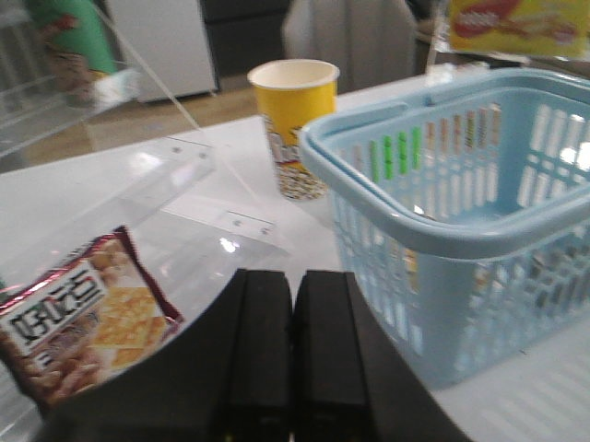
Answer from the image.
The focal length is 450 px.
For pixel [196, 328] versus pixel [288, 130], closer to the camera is pixel [196, 328].
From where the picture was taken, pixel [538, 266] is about 13.7 in away.
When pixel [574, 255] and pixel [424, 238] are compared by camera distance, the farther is pixel [574, 255].
